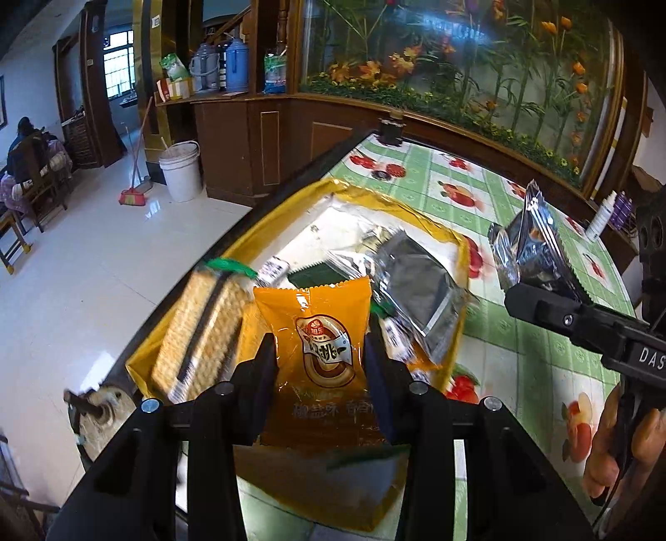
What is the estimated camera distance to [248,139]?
1.262 m

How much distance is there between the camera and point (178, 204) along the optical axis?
1.622m

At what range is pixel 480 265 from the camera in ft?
0.930

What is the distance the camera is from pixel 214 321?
0.463 ft

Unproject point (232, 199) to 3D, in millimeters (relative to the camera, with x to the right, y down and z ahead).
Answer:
(-592, -500, 1614)

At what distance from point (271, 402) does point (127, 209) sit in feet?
7.241

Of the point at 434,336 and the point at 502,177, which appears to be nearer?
the point at 434,336

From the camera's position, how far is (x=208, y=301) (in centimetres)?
14.7

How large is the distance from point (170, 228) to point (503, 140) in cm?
200.7

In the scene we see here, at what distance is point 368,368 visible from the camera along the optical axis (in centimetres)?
10.4

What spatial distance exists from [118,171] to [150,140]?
1049mm

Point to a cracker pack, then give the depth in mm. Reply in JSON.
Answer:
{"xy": [200, 333], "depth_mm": 138}

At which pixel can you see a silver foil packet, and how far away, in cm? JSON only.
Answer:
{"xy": [529, 246], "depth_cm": 9.7}

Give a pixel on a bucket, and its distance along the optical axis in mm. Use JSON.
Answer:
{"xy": [181, 171], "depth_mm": 1484}

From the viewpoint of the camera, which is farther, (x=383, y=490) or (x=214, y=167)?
(x=214, y=167)

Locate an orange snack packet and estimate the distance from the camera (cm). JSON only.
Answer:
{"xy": [321, 329], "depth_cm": 11.5}

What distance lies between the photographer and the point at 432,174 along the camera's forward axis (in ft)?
1.499

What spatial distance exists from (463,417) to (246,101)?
1.473 meters

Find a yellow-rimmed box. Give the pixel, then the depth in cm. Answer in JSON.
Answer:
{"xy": [399, 206], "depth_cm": 28.5}

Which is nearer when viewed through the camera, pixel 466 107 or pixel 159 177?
pixel 466 107

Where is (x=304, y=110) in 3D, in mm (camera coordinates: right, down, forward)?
(-90, -879, 1192)

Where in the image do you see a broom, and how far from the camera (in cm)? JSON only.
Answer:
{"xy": [133, 196], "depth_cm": 158.0}

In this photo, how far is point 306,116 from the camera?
3.984 ft
